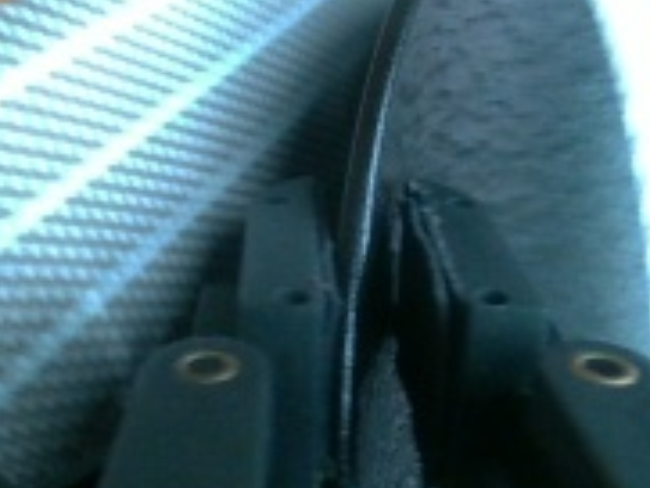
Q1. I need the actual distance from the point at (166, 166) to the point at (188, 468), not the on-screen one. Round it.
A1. Around 2 inches.

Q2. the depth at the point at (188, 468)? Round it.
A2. 2 inches.

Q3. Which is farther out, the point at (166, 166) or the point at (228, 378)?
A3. the point at (166, 166)

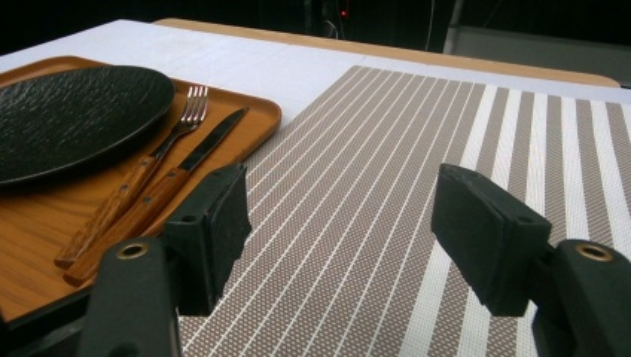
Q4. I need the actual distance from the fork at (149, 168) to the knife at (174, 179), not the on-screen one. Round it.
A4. Around 1 inch.

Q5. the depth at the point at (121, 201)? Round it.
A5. 8 inches.

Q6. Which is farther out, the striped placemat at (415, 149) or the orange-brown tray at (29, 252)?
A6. the striped placemat

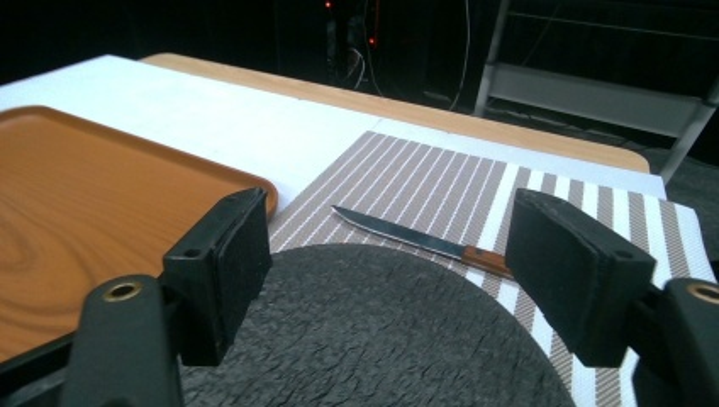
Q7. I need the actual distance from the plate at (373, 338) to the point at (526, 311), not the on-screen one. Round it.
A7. Around 4 inches.

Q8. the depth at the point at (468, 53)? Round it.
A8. 62 inches.

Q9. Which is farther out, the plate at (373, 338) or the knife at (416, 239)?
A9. the knife

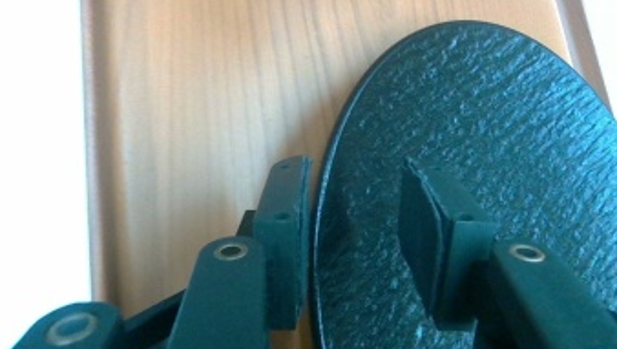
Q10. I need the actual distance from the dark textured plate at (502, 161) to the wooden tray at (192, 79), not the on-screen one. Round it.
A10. Around 5 inches.

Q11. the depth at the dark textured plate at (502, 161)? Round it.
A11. 7 inches.

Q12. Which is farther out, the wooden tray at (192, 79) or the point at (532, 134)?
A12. the point at (532, 134)

